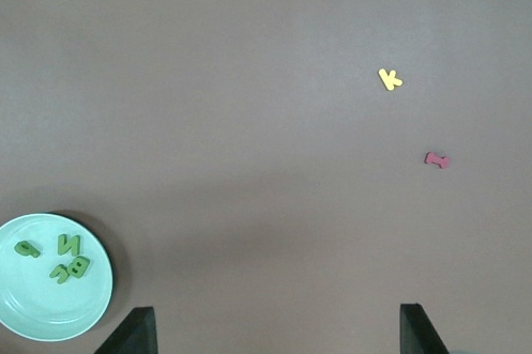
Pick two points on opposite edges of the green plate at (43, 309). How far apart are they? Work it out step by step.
Actual size ≈ 19.7 cm
Opposite edges: (46, 214), (46, 340)
Apparent size = 340 − 214 = 126 px
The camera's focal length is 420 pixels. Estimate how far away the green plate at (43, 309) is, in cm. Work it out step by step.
Distance = focal length × actual size / apparent size = 420 × 19.7 / 126 = 65.7 cm
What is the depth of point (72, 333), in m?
0.625
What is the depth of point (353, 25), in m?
0.590
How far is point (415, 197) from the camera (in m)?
0.618
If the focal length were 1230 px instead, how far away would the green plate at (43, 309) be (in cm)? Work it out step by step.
Distance = focal length × actual size / apparent size = 1230 × 19.7 / 126 = 192.3 cm
